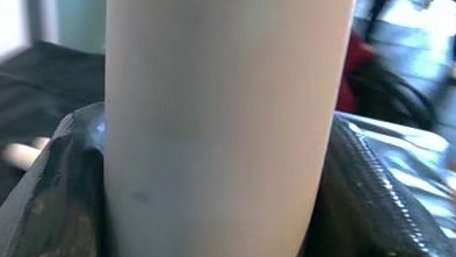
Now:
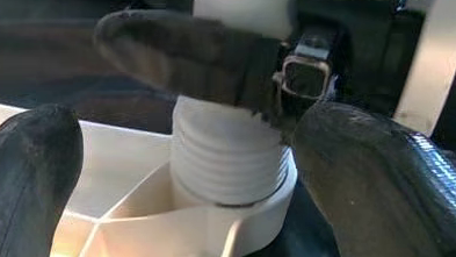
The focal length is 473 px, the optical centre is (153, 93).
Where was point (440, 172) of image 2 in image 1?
on the gripper
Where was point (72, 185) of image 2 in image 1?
on the gripper
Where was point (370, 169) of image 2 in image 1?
on the gripper
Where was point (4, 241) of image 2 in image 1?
on the gripper
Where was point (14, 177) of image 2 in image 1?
on the gripper
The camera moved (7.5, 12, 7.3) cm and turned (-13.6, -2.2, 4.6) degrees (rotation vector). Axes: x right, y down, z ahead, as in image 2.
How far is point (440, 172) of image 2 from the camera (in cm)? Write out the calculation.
Match in image 1: it moves with the camera, so can't triangulate
Depth by eye ~ 6.5 cm
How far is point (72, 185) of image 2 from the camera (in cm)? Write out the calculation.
Match in image 1: it moves with the camera, so can't triangulate
Depth by eye ~ 9.8 cm
